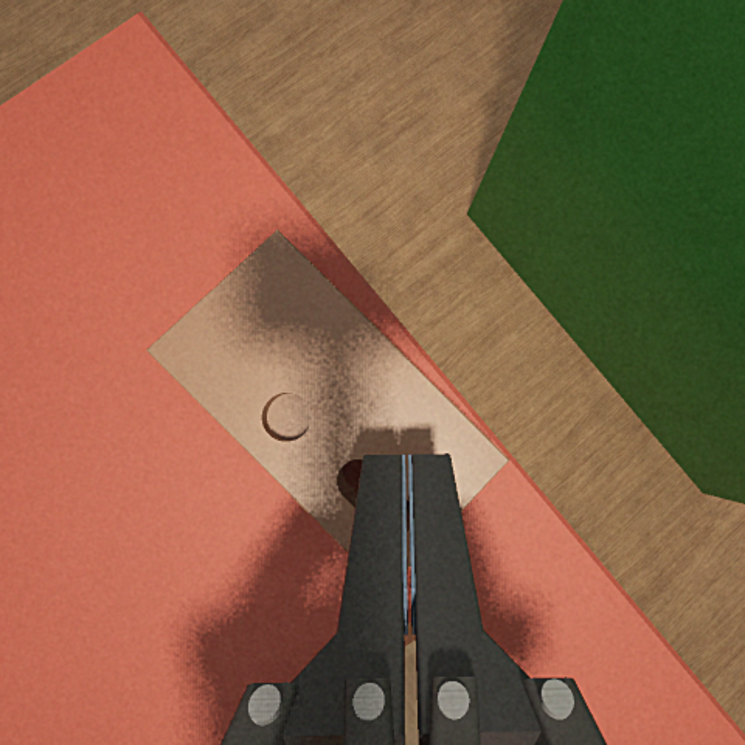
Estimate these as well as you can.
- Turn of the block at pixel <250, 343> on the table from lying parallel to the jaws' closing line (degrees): 46
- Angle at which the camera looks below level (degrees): 85
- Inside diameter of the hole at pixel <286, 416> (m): 0.014
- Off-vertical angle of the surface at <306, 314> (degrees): 90
